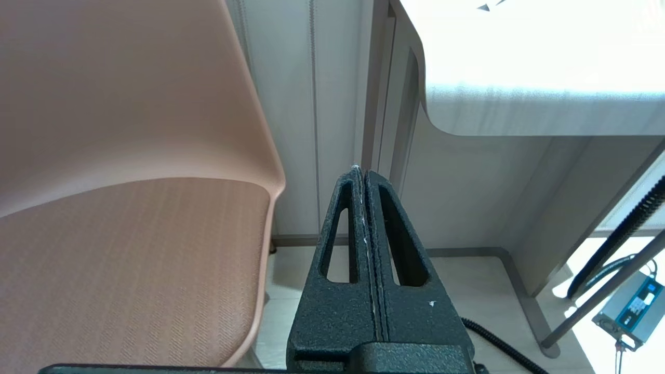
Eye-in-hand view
**Question:** Tell me how far it is between the spot at (287,297) and the spot at (495,198). Give it in centimeters.
**Answer:** roughly 60 centimeters

**Question:** Measure the spot at (568,347) to the spot at (517,307), straight line. Give it in centimeters.
**Answer:** Just about 15 centimeters.

**Question:** Find the depth of the spot at (469,275). Give it in centimeters.
**Answer:** Maybe 93 centimeters.

**Question:** is the spot at (568,347) further away than 200 centimeters from cam
**Answer:** Nope.

**Question:** What depth does the camera see the spot at (517,307) at? Give it in centimeters.
**Answer:** Maybe 88 centimeters.

**Question:** Estimate the real-world distance between the spot at (469,275) and the spot at (453,225). Give it in centimeters.
**Answer:** About 17 centimeters, straight-line.

